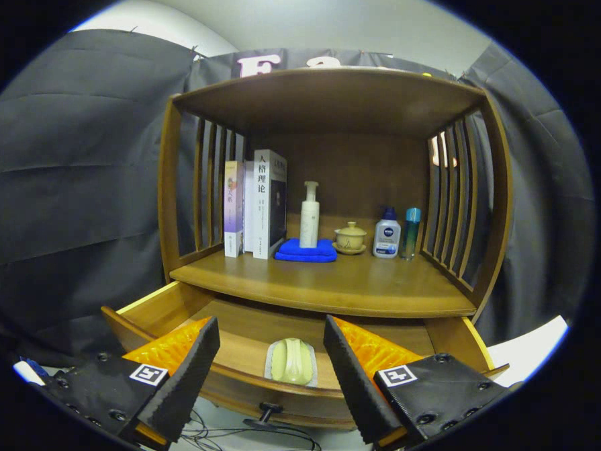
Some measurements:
Q: Say the depth of the pale packet near (291, 361). Tell me briefly.
A: Its depth is about 9 inches.
Q: Depth reading at the drawer near (246, 346)? Tell me briefly.
A: Depth: 12 inches.
Q: Compare the depth of the point at (368, 300) and the point at (458, 169); which is closer to the camera? Tell me briefly.
A: The point at (368, 300).
